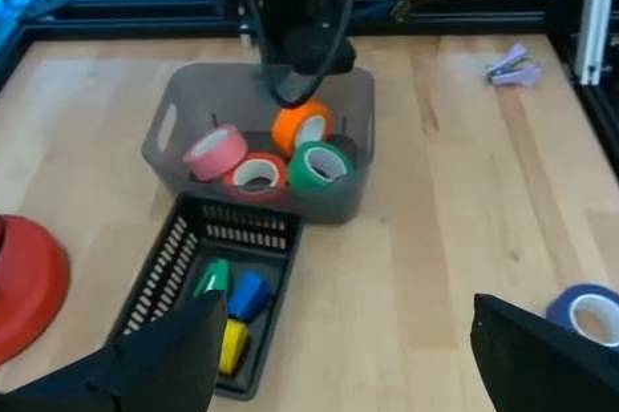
1. The black slotted basket at (214,230), left or right of the fingertips, and how much? In mm, please. A rough figure will do.
For the black slotted basket at (214,230): 94 mm left.
2. From the fingertips, how far forward (along the gripper axis) is the black slotted basket at (214,230)? In mm, please. A rough figure will do.
About 272 mm, forward only.
